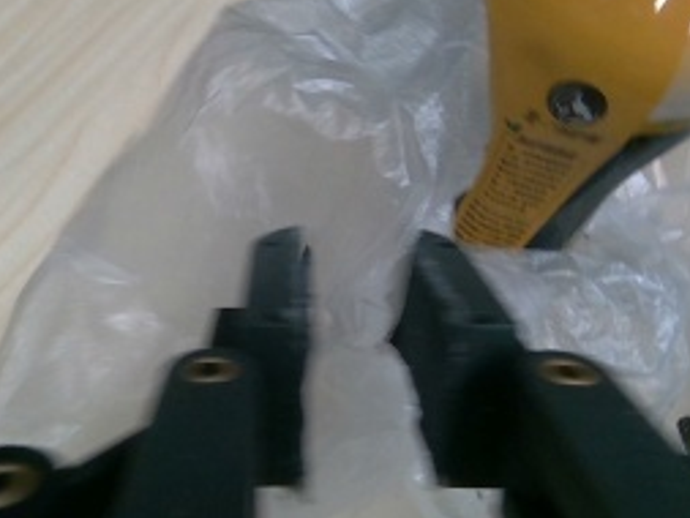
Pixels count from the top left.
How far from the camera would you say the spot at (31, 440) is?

18.0 cm

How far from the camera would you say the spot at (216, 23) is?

27.7 cm

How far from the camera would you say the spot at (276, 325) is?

7.9 cm

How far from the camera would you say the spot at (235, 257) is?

21.6 cm

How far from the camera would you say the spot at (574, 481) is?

5.8 cm

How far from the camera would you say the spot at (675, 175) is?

25.9 cm

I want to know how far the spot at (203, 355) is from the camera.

7.3 cm

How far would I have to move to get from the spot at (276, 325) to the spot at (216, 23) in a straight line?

23.8 cm

